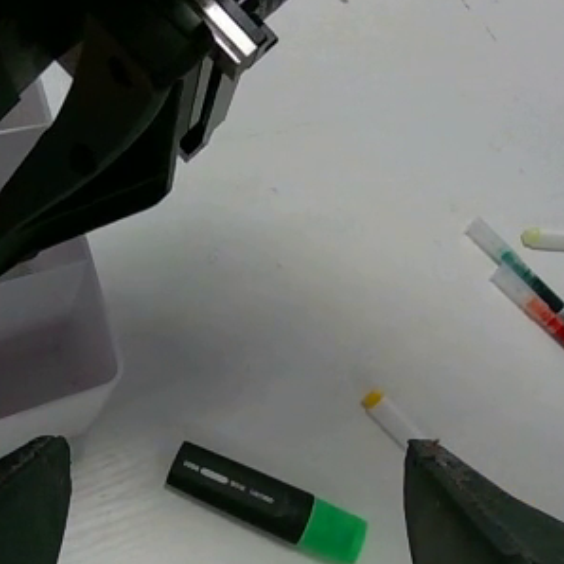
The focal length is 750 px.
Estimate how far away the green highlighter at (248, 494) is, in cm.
38.2
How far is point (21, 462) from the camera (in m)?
0.125
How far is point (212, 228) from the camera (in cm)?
43.5
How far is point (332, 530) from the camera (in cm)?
37.5
